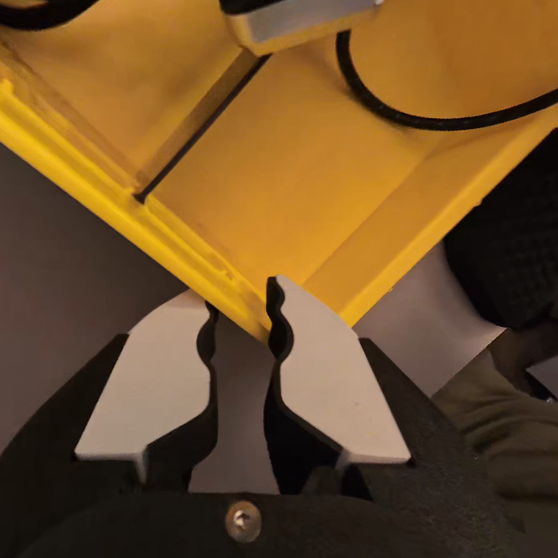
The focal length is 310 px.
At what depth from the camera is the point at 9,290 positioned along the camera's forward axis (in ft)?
0.530

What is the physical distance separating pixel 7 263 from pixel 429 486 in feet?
0.685

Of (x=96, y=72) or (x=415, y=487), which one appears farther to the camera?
(x=96, y=72)

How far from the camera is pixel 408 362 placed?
1.085 feet

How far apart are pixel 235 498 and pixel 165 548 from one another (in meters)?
0.012

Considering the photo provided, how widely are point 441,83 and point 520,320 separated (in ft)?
0.809

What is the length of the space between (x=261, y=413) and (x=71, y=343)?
16.9 centimetres

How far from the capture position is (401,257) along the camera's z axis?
8.03 inches

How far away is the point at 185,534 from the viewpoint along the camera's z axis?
43 millimetres

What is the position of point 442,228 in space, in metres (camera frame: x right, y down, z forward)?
(0.100, -0.030, 0.208)

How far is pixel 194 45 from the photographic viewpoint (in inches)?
6.43

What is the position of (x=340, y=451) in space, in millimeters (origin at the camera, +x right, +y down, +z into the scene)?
(12, 35, 63)

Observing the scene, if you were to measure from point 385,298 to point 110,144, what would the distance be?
0.768 feet

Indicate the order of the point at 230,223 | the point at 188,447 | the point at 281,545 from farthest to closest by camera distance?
the point at 230,223 → the point at 188,447 → the point at 281,545

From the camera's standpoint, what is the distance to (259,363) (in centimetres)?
25.5

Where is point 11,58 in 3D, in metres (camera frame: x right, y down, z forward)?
(-0.108, -0.088, 0.121)

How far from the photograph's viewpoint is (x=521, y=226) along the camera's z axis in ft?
0.940

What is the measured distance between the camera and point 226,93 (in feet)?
0.580

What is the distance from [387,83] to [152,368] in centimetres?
22.0

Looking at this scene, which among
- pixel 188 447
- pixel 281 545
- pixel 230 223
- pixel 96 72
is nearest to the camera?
pixel 281 545

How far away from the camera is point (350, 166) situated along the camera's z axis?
0.223 metres

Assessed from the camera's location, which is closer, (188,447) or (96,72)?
(188,447)
